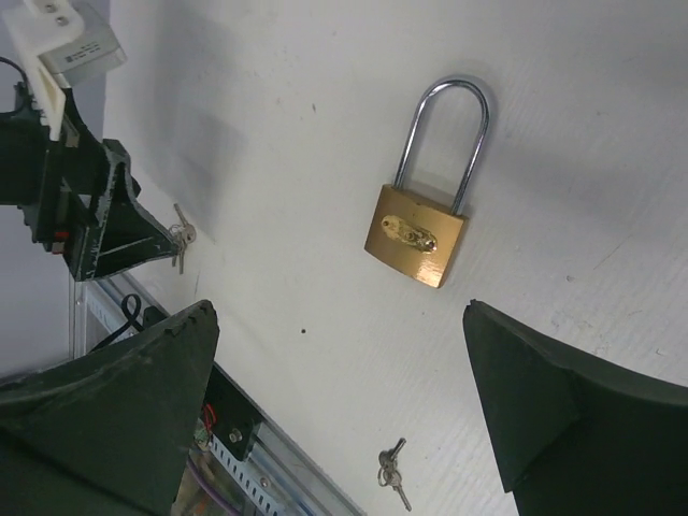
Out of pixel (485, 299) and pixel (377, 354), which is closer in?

It looks like pixel (485, 299) is nearer.

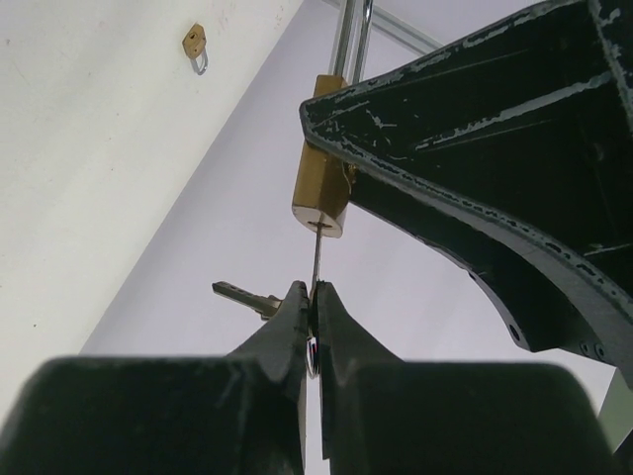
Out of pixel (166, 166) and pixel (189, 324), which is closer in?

It looks like pixel (166, 166) is nearer.

